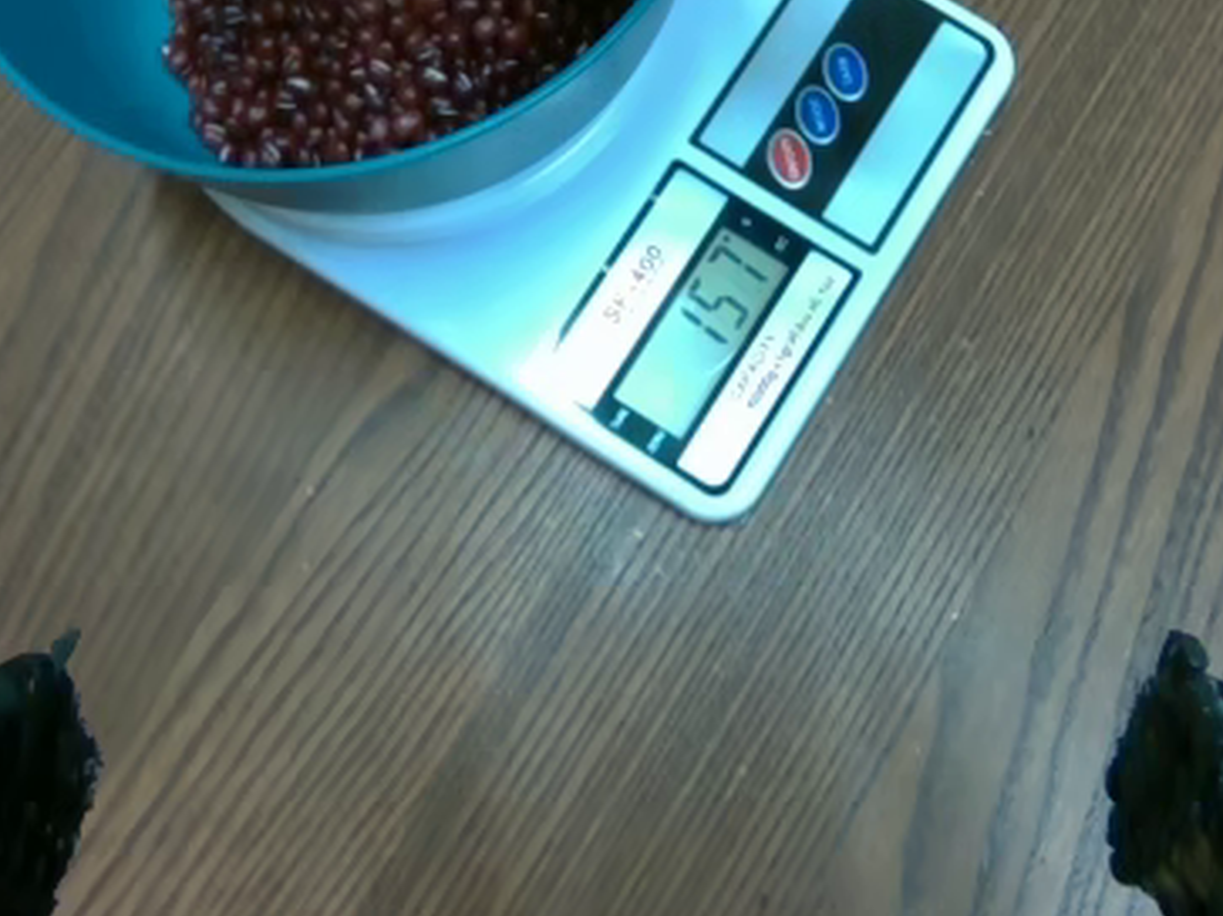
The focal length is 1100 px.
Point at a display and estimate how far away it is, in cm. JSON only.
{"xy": [729, 291], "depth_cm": 27.6}
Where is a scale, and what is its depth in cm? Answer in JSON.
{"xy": [645, 284], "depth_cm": 27.7}
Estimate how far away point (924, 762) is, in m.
0.26
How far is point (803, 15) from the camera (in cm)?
29.0
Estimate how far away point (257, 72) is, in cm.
26.0
